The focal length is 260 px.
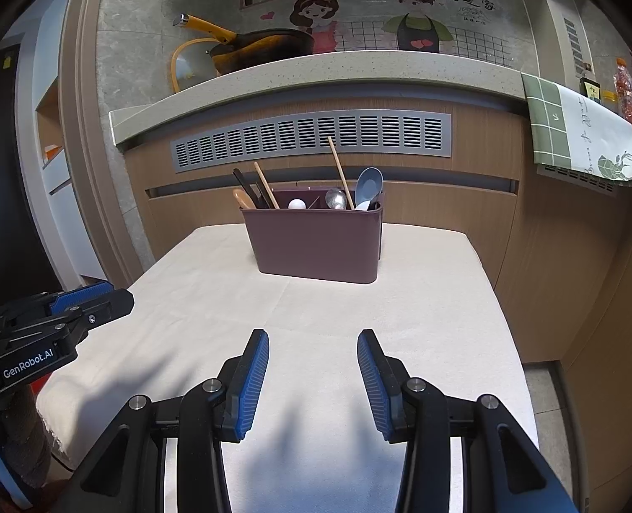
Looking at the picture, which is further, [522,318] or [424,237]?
[522,318]

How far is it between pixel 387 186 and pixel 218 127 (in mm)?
361

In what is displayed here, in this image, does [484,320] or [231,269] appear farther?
[231,269]

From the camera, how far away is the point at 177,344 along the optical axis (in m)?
0.264

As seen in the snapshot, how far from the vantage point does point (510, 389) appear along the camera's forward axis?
169 millimetres

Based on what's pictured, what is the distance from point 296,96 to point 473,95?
1.045 ft

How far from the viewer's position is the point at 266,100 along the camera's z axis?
417 mm

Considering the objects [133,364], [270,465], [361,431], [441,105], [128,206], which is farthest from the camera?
[128,206]

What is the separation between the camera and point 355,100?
15.15 inches

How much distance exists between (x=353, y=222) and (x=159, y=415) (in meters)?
0.268

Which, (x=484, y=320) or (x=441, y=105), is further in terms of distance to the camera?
(x=441, y=105)

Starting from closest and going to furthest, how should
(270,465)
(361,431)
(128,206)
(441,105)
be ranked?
(270,465), (361,431), (441,105), (128,206)

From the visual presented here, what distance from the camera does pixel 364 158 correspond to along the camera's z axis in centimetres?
43.3

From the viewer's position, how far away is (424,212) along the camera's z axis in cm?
45.3

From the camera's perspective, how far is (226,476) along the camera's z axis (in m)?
0.135

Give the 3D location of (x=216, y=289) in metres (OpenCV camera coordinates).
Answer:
(-0.147, 0.047, 0.359)

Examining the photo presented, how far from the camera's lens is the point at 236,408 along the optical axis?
0.066 meters

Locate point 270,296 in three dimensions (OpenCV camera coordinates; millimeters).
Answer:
(-60, 52, 334)

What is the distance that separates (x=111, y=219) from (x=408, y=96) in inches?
29.10

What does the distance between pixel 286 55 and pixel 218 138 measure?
1.094 ft

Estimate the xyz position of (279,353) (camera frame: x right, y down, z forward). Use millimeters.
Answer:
(-37, 99, 249)

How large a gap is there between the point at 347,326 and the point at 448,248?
0.243m

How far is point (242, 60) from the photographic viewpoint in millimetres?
520
